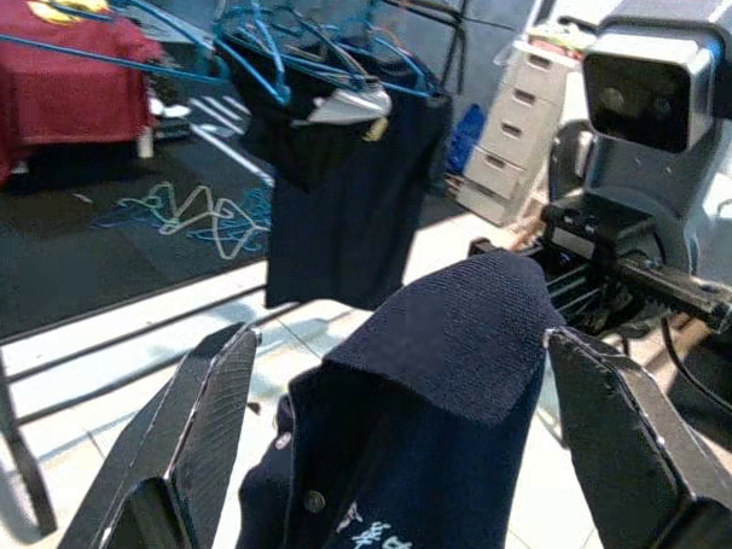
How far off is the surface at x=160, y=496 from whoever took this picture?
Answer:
Around 0.067 metres.
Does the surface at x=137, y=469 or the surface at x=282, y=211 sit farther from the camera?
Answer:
The surface at x=282, y=211.
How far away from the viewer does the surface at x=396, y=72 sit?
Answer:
Around 0.926 metres.
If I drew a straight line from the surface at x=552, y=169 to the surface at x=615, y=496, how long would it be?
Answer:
Around 1.005 metres.
